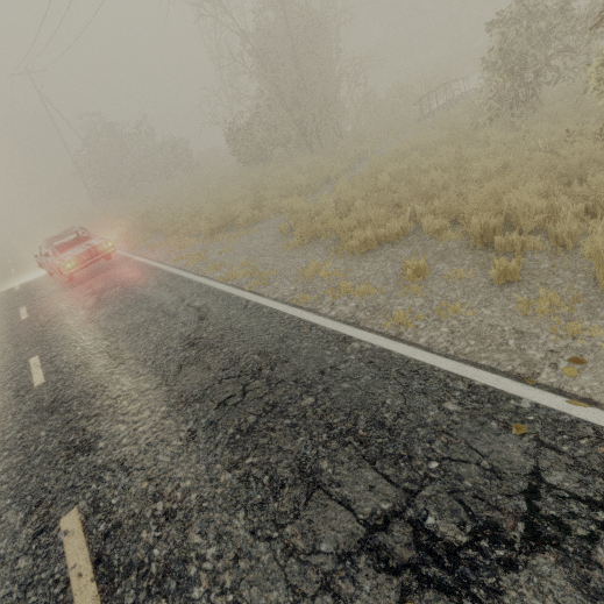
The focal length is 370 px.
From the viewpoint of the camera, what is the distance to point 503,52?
10232mm

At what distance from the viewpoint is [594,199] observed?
608 centimetres

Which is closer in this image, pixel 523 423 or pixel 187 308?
pixel 523 423

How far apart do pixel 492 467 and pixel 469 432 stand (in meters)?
0.34

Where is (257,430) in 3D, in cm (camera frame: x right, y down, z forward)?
(-47, 131, 381)

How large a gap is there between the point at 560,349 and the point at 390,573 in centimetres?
277

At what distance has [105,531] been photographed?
3270mm

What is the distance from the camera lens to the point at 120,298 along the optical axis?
8836mm

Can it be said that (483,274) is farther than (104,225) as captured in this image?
No

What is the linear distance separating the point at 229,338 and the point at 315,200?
7921 mm

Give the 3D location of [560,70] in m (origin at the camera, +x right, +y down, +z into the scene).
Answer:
(7.18, -6.48, 10.83)

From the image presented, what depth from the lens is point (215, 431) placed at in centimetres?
396

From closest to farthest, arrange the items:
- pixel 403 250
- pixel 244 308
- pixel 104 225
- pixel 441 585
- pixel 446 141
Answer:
pixel 441 585, pixel 244 308, pixel 403 250, pixel 446 141, pixel 104 225

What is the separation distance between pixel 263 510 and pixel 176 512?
0.83 m

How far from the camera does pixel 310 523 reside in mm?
2839

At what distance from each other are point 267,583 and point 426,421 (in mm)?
1782

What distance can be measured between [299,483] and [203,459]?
109 cm

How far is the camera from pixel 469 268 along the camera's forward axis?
222 inches

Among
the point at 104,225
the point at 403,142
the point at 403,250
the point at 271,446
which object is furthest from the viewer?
the point at 104,225

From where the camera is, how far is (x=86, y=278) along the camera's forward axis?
38.1 feet

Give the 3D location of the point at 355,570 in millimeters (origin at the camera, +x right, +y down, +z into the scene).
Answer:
(340, 1756, 2490)

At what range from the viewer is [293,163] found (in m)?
17.0
